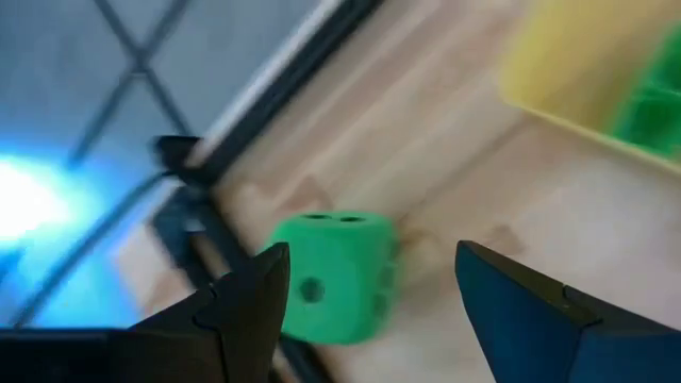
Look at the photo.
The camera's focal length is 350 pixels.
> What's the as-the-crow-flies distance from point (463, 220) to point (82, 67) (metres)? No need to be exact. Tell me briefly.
Point (463, 220) and point (82, 67) are 2.23 m apart.
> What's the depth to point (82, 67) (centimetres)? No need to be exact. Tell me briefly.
Point (82, 67) lies at roughly 179 cm from the camera.
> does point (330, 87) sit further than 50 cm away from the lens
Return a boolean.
False
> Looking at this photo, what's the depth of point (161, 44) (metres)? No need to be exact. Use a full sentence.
Seen from the camera, point (161, 44) lies at a depth of 1.54 m.
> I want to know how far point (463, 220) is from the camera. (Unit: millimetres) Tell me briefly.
The distance between the lens and point (463, 220) is 259 mm.
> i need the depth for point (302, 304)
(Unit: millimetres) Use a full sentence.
From where the picture was taken, point (302, 304) is about 227 mm away.
